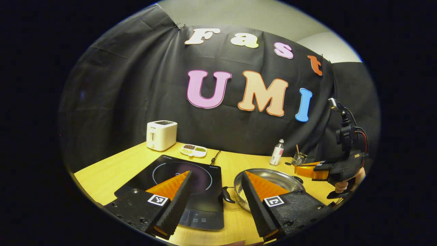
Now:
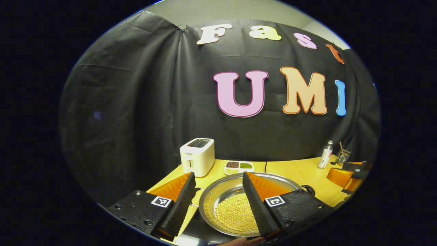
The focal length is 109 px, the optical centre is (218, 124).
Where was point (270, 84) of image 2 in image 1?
[232, 84]
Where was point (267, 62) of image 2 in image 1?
[235, 65]
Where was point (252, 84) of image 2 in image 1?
[216, 82]
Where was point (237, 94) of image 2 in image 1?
[203, 88]
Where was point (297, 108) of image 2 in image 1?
[251, 106]
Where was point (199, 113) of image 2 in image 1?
[170, 100]
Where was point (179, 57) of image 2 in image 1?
[167, 52]
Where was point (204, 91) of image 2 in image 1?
[178, 83]
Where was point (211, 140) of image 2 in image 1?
[175, 123]
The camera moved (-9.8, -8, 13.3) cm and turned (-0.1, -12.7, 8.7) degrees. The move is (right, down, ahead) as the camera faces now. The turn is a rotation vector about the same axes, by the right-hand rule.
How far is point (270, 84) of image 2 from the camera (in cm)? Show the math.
In image 1: (232, 84)
Lens distortion: too large to triangulate
Depth by eye ≈ 52.7 cm
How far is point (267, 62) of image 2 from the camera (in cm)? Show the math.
In image 1: (235, 65)
Lens distortion: too large to triangulate
Depth by eye ≈ 50.3 cm
